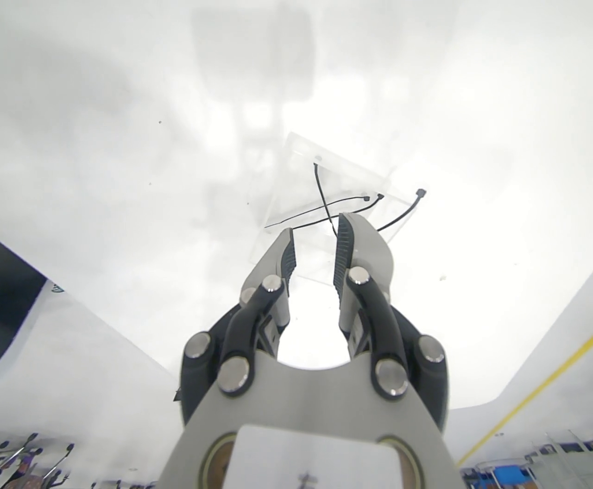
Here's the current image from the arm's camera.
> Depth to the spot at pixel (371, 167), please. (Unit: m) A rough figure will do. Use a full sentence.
Measured from the camera, the spot at pixel (371, 167) is 0.17 meters away.
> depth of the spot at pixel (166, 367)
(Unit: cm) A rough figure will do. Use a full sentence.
Looking through the camera, the spot at pixel (166, 367) is about 32 centimeters away.
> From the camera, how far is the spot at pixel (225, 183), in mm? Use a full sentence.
Along the camera's viewing axis, the spot at pixel (225, 183) is 169 millimeters out.
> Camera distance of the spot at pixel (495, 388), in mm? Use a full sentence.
From the viewpoint of this photo, the spot at pixel (495, 388) is 409 millimeters away.
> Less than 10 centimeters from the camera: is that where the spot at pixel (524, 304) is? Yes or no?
no
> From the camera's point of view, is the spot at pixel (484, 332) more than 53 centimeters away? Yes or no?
no
